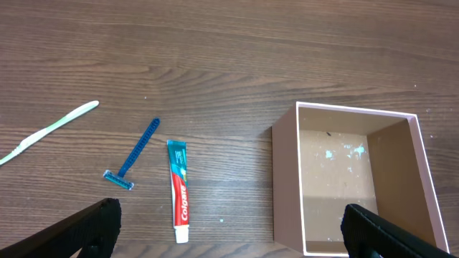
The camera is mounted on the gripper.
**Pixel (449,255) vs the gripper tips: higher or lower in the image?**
In the image, pixel (449,255) appears lower than the gripper tips.

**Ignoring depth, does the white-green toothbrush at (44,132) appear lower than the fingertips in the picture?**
No.

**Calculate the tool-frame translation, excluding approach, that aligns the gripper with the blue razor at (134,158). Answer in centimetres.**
The sideways and vertical offset from the gripper's axis to the blue razor at (134,158) is 14.3 centimetres to the left and 11.8 centimetres down.

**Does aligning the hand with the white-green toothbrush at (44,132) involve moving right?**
No.

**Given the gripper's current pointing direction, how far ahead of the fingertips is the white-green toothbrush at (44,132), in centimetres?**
Close to 23.3 centimetres.

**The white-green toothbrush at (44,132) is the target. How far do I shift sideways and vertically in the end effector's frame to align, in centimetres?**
Go 27.5 centimetres to the left and 8.1 centimetres down.

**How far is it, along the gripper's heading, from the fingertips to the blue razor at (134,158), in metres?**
Estimated 0.221 metres.

